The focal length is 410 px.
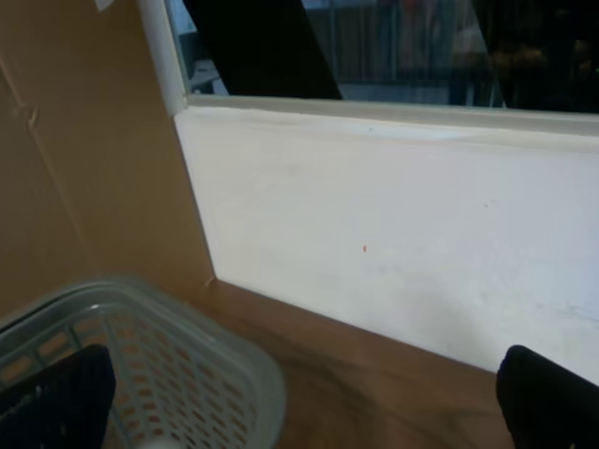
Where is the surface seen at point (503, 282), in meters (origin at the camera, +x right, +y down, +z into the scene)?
(0.267, 0.076, 0.526)

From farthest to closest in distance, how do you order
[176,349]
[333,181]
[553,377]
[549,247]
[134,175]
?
[134,175], [333,181], [549,247], [176,349], [553,377]

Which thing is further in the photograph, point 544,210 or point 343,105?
point 343,105

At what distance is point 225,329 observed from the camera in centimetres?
34.5

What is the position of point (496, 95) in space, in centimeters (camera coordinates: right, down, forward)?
(23.0, -15.2, 47.1)

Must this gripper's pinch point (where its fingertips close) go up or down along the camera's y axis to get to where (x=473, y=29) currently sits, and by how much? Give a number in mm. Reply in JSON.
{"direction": "up", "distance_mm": 251}

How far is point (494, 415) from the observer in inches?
21.42

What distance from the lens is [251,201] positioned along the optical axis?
2.294ft

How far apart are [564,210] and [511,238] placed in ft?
0.224

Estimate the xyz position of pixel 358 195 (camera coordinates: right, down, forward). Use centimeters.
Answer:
(8.4, -4.2, 57.9)

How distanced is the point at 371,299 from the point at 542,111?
36.5 centimetres

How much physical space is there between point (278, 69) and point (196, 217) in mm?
332

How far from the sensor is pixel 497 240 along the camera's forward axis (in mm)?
502

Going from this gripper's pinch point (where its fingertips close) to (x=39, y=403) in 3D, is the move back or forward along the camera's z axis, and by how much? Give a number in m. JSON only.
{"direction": "back", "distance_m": 0.024}

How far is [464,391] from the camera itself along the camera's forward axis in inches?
22.90

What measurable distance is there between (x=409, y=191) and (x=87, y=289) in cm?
39.8

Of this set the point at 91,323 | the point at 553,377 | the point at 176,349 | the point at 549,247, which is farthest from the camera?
the point at 549,247

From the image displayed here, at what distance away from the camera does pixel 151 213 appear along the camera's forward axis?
0.695m

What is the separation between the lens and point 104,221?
2.045 ft

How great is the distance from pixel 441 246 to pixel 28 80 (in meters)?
0.567

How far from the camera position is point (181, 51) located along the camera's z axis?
67.2 cm

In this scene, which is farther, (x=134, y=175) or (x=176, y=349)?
(x=134, y=175)

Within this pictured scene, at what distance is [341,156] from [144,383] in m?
0.380

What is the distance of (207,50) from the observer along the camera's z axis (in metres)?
0.647

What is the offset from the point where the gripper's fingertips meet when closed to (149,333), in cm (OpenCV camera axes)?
(-15.5, 7.9, 32.2)

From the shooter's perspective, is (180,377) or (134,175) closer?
(180,377)

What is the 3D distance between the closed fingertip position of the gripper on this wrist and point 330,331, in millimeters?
635
